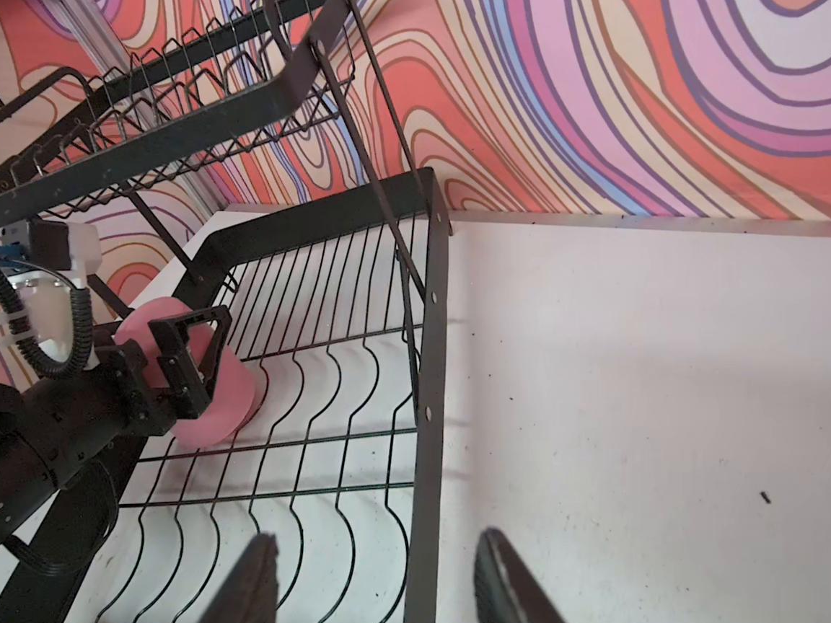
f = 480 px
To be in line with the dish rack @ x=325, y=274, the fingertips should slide 0.04m to the left.
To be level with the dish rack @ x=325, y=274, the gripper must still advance 0.39m.
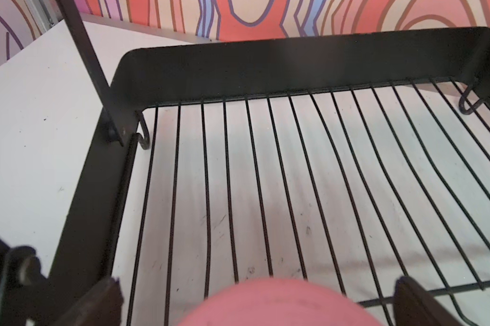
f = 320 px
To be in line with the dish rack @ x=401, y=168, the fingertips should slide 0.10m to the right.
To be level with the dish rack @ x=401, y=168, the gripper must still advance 0.11m.
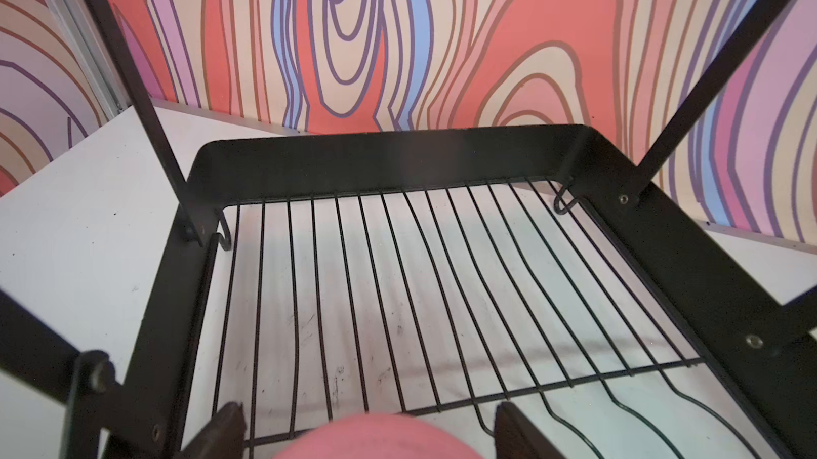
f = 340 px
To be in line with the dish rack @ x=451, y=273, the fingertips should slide 0.06m to the right.
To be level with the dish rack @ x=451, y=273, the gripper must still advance 0.12m.
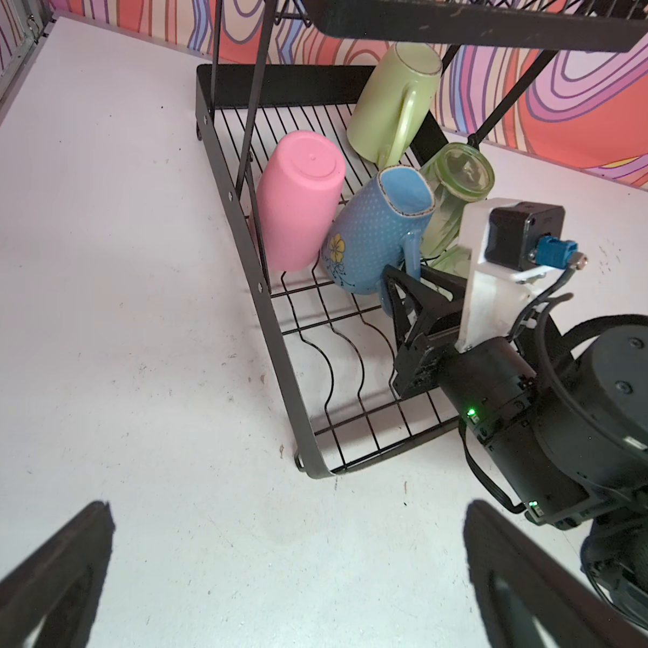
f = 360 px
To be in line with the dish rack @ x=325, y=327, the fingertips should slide 0.04m to the right.
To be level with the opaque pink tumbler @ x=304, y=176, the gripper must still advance 0.24m.
